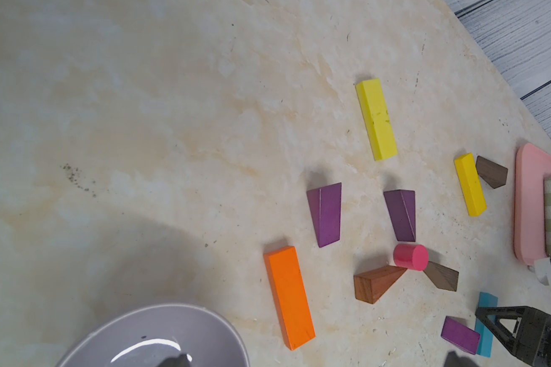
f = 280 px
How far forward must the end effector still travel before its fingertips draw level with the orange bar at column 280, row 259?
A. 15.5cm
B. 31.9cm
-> A.
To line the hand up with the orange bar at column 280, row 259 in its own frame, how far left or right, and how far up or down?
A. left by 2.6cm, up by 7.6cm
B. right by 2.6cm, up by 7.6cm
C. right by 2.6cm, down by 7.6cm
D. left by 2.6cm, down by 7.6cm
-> D.
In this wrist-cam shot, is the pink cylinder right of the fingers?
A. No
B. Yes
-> B.
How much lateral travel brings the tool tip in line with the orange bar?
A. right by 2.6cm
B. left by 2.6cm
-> B.
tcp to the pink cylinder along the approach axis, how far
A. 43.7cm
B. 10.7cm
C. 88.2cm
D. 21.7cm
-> D.
